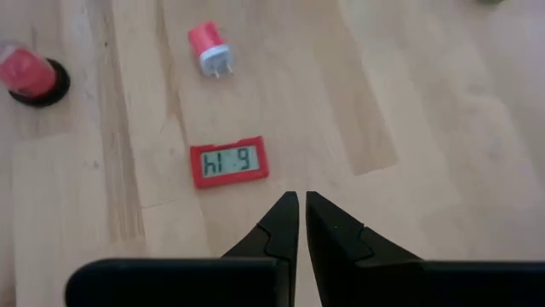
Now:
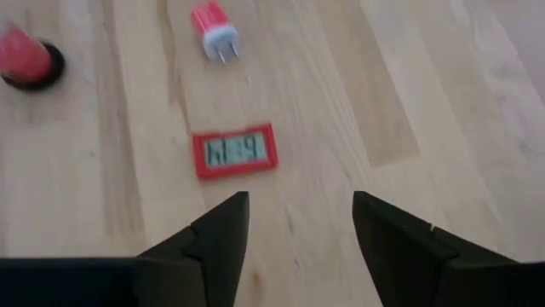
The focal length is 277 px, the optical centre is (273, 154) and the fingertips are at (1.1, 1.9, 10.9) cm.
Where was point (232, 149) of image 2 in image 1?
[226, 160]
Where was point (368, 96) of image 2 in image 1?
[351, 110]
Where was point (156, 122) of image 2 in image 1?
[155, 134]
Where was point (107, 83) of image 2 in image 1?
[109, 97]
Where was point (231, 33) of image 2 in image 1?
[226, 53]
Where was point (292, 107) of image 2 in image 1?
[282, 120]
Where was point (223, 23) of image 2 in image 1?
[219, 43]
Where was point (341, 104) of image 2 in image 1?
[327, 117]
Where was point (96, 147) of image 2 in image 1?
[99, 159]
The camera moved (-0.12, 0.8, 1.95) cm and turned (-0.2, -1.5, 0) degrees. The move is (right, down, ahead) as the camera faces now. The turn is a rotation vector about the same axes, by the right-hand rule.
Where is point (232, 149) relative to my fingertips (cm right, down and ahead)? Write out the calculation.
Same point in image 1: (226, 160)
Lens distortion: small
Corrected for the turn = (226, 160) rotated by (0.2, 1.5, 0) degrees = (233, 159)
Disparity in y = 159 - 149 = 10 px
Pixels from centre = 159 - 154 = 5 px
Depth = (focal length × move down - pixels from centre × move ahead) / disparity = (277 × 0.8 - 5 × 1.95) / 10 = (221.6 - 9.75) / 10 = 211.85 / 10 = 21.2 cm
Right of the camera = (x - centre x) × depth / focal length = (232 - 273) × 21.2 / 277 = -3.1 cm
Down from the camera = (y - centre y) × depth / focal length = (149 - 154) × 21.2 / 277 = -0.4 cm
Offset = (right, down, depth) - fingertips = (-3.1, -0.4, 21.2) - (1.1, 1.9, 10.9) = (-4.2, -2.3, 10.3) cm
Between the fingers? no
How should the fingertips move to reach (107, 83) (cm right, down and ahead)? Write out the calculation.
Same point in image 1: (109, 97)
Lens distortion: small
Corrected for the turn = (109, 97) rotated by (0.2, 1.5, 0) degrees = (119, 97)
Disparity in y = 97 - 83 = 14 px
Pixels from centre = 97 - 154 = -57 px
Depth = (focal length × move down - pixels from centre × move ahead) / disparity = (277 × 0.8 - (-57) × 1.95) / 14 = (221.6 - (-111.15)) / 14 = 332.75 / 14 = 23.8 cm
Right of the camera ≈ -14.4 cm
Down from the camera ≈ -6.2 cm
Offset = (right, down, depth) - fingertips = (-14.4, -6.2, 23.8) - (1.1, 1.9, 10.9) = (-15.5, -8.1, 12.9) cm
Between the fingers? no
